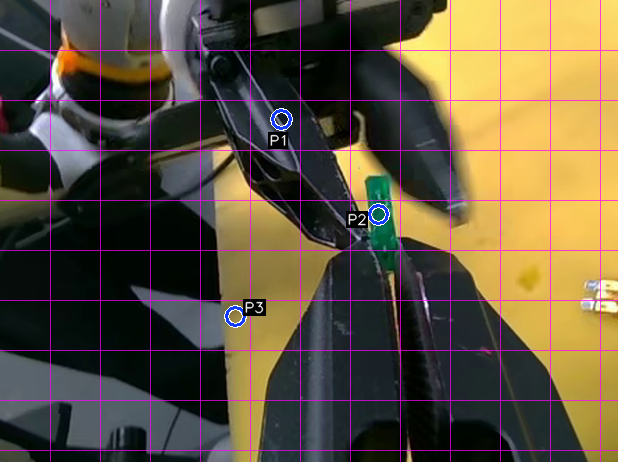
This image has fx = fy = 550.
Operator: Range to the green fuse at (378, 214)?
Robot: About 0.093 metres
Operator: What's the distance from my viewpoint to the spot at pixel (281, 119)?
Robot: About 0.128 metres
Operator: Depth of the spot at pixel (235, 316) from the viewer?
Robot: About 0.352 metres
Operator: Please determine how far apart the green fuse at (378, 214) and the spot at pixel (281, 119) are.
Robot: About 0.045 metres
